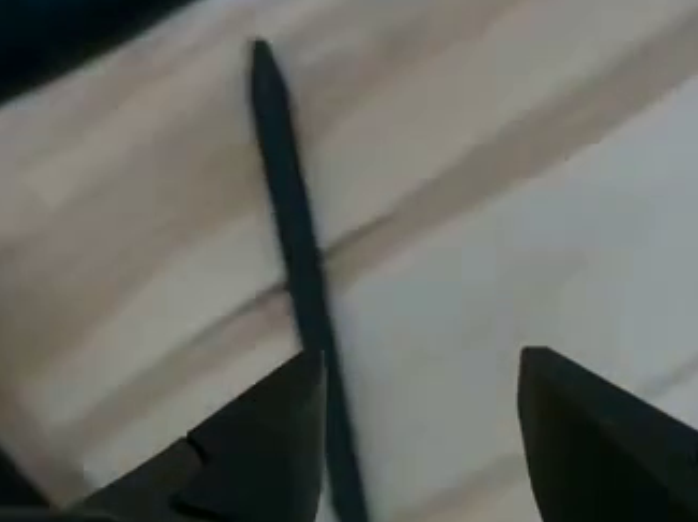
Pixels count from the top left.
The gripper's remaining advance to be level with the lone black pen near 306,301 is 8 cm.
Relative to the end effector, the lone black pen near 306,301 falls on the left.
